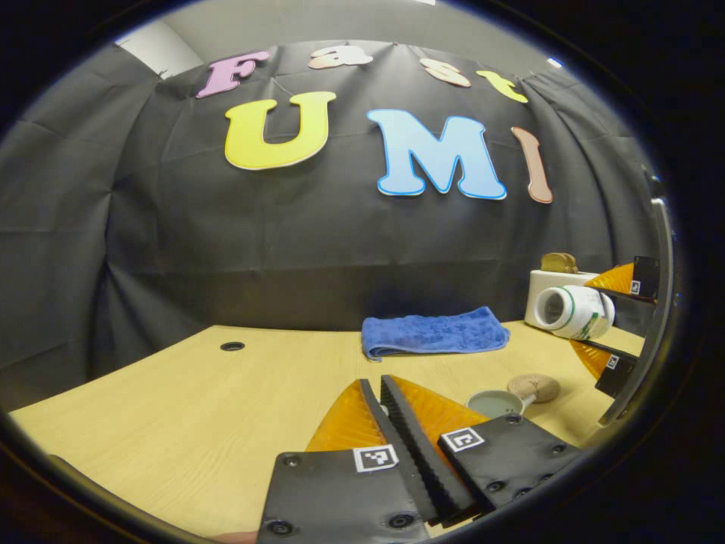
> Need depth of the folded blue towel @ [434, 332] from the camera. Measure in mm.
534
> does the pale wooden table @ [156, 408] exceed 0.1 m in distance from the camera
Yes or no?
yes
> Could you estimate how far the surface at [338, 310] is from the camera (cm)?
61.9
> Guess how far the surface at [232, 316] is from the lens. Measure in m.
0.604
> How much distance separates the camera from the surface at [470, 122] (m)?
0.586
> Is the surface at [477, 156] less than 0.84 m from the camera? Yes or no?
yes
